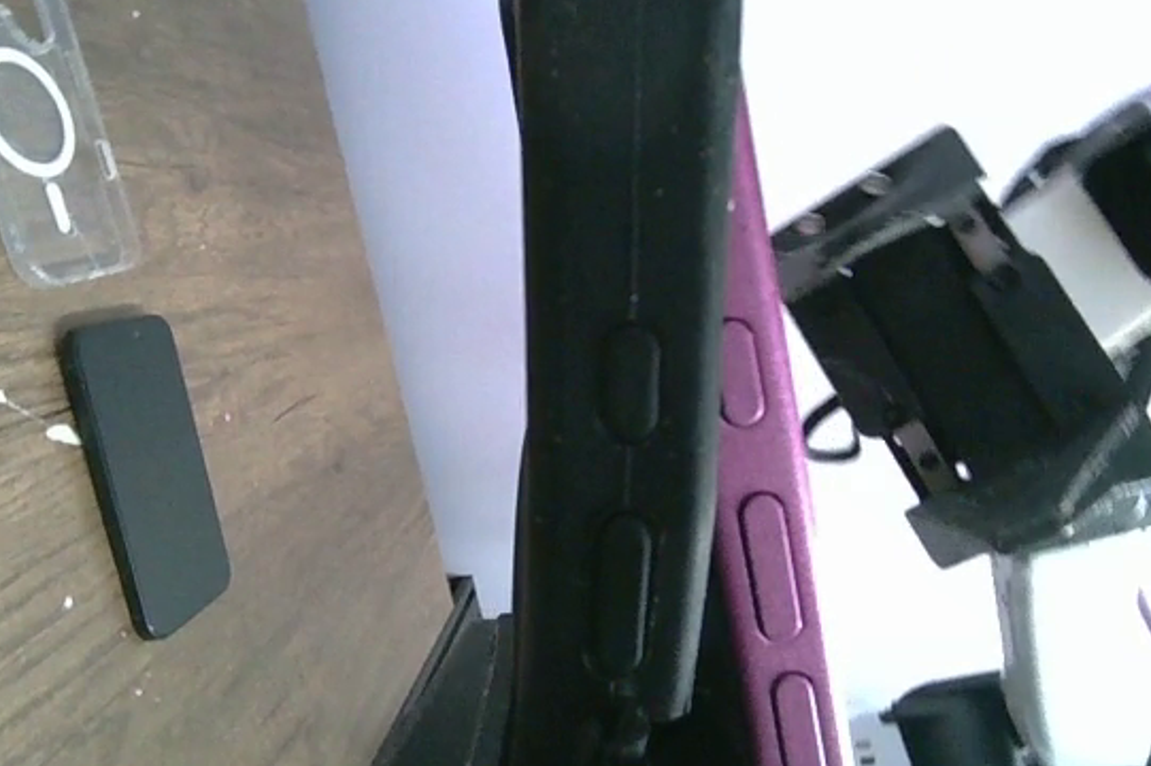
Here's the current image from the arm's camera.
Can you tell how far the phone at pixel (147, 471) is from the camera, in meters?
0.391 meters
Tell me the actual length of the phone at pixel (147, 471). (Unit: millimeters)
148 millimeters
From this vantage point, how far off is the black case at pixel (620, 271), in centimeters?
5.1 centimeters
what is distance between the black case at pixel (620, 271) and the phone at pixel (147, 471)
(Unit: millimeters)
397 millimeters
